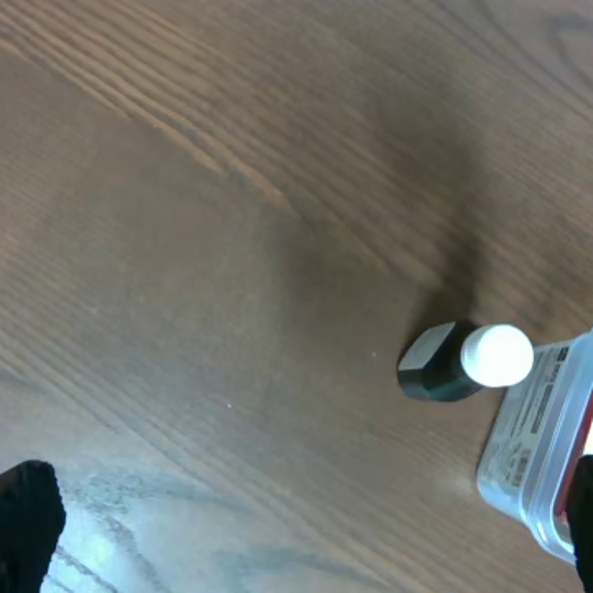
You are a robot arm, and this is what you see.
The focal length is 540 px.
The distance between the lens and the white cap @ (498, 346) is 25.7 cm.
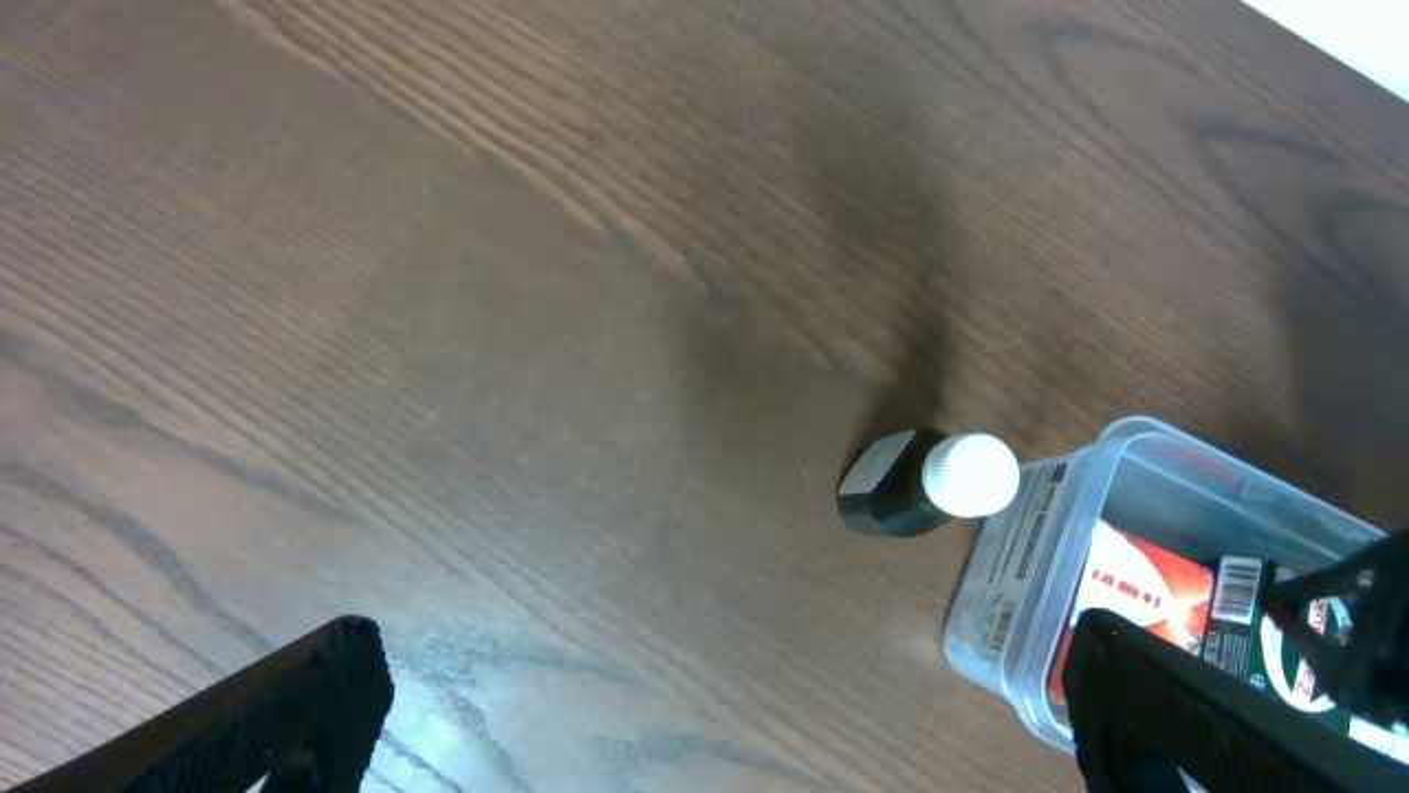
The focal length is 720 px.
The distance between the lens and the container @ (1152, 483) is 31.9 cm.
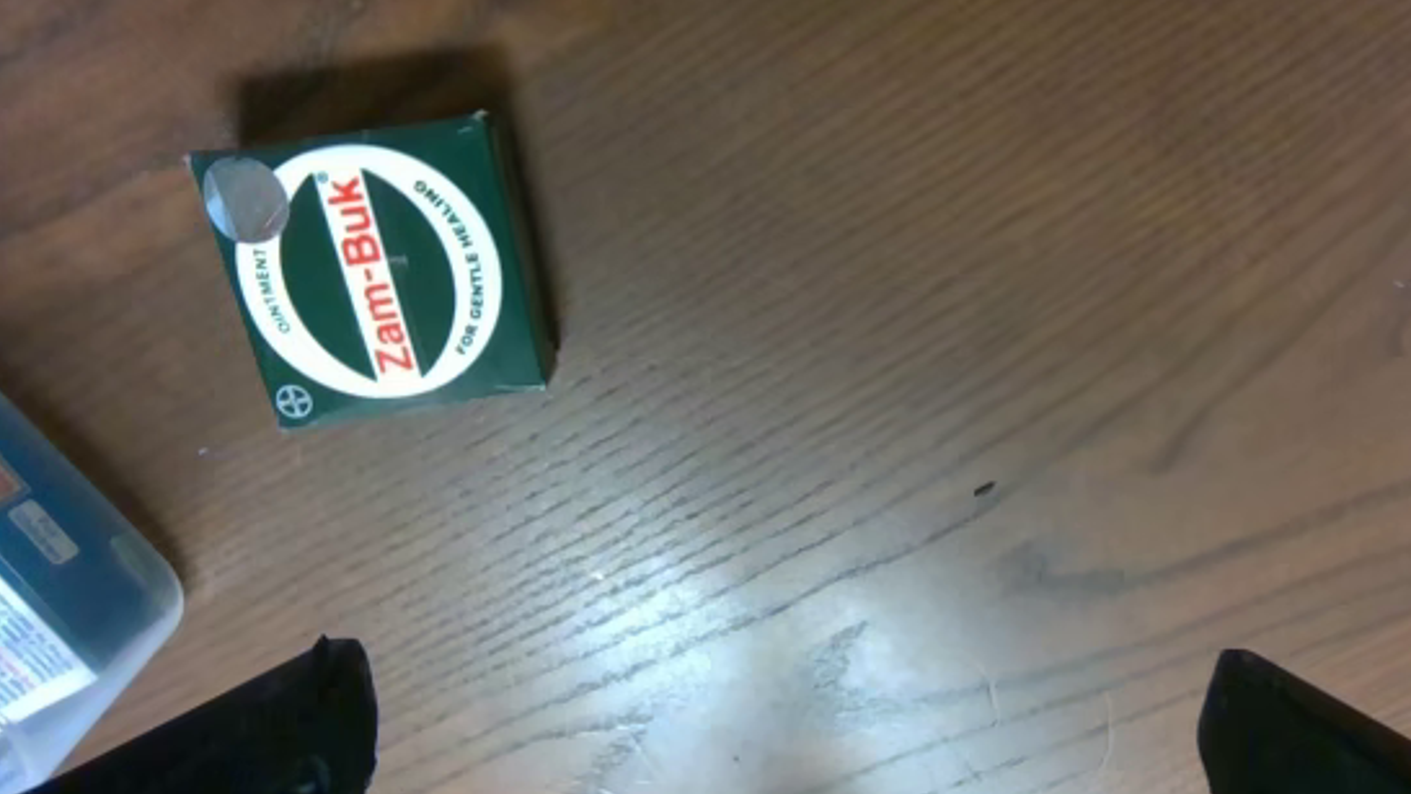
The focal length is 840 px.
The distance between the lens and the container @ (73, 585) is 20.1 cm.
